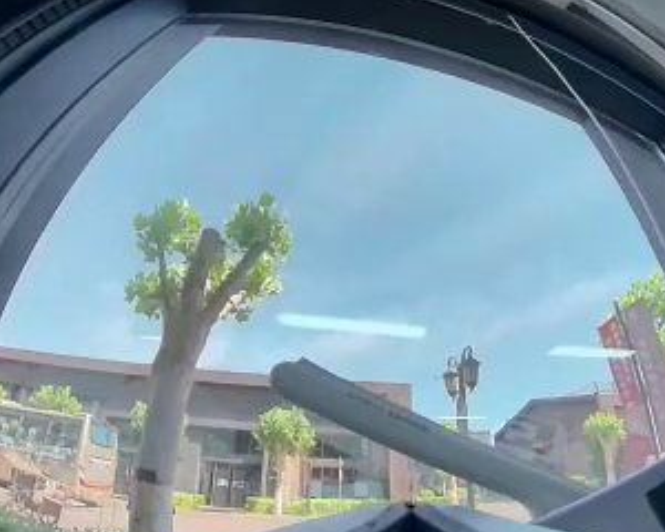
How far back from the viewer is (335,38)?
1.437 feet

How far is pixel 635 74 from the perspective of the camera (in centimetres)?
34.1

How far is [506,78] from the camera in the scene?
0.432 meters

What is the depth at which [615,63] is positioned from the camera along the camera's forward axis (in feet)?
1.118

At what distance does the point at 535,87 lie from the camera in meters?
0.433

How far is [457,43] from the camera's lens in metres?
0.411
